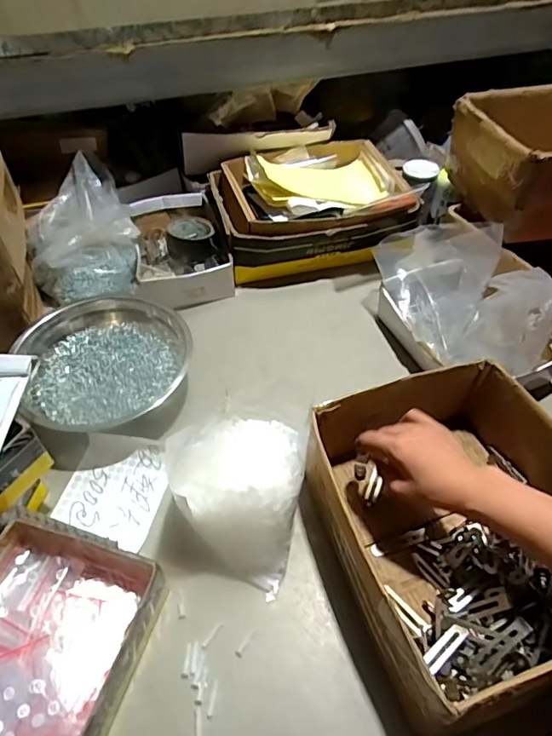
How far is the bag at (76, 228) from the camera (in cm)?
87.5
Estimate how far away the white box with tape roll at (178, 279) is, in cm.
92.6
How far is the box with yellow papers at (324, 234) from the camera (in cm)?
95.9
